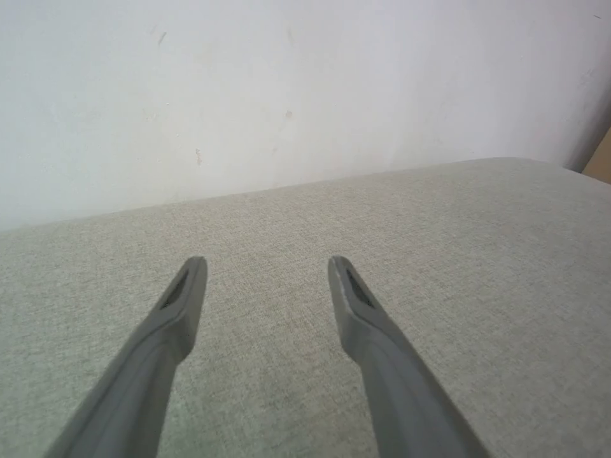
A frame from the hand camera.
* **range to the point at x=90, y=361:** 5.4 inches.
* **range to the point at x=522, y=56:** 24.0 inches.
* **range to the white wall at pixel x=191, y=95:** 14.0 inches.
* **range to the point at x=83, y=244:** 8.7 inches.
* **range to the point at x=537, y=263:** 9.5 inches.
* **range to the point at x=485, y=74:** 23.1 inches.
